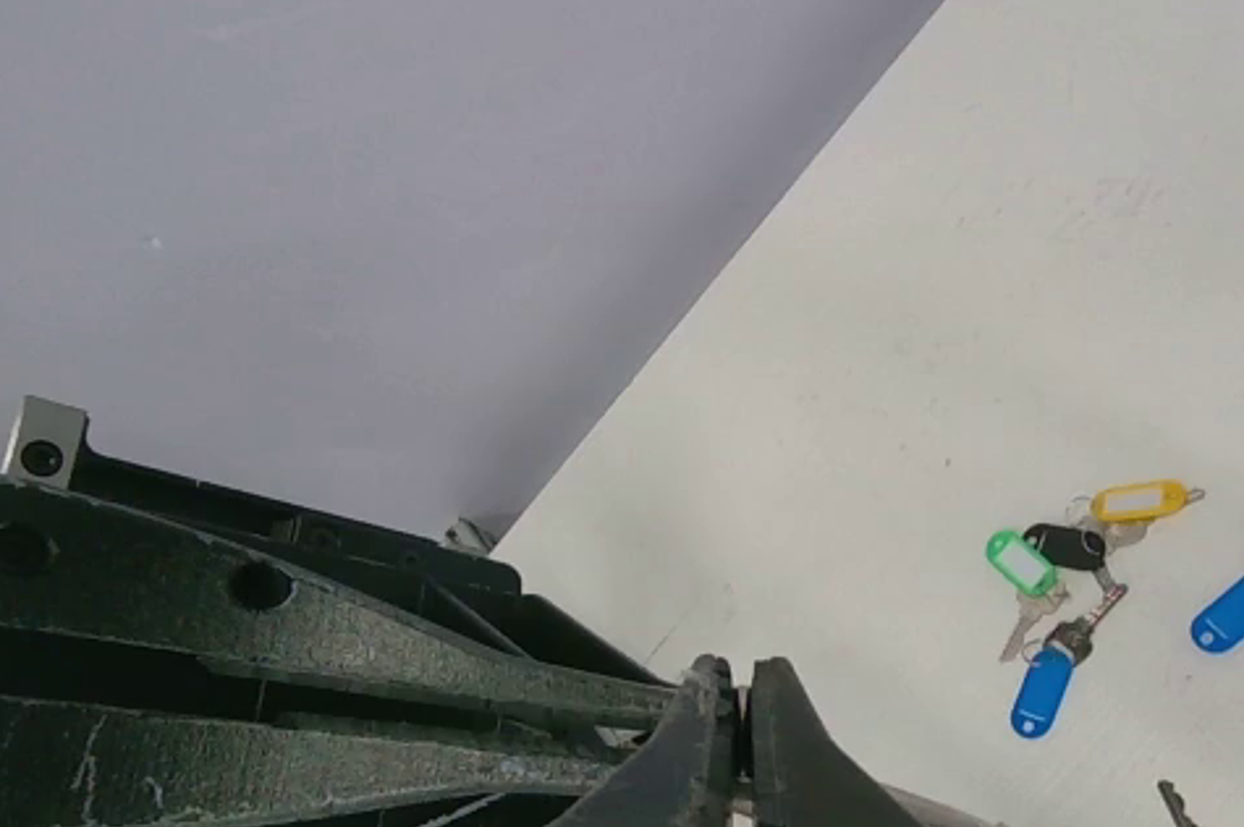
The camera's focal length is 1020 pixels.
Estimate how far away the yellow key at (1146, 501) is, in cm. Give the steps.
Physical size ≈ 5.5 cm
Endpoints: (1094, 510), (1202, 492)
Size in pixels = √((1202 - 1094)² + (510 - 492)²) = 109 px
Distance = focal length × physical size / size in pixels = 1020 × 5.5 / 109 = 51.5 cm
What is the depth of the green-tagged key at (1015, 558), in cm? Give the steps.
Physical size ≈ 4.4 cm
Endpoints: (991, 537), (1048, 587)
Size in pixels = √((1048 - 991)² + (587 - 537)²) = 76 px
Distance = focal length × physical size / size in pixels = 1020 × 4.4 / 76 = 59.1 cm
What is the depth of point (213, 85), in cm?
60.9
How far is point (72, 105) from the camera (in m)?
0.577
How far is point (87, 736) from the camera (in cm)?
14.7
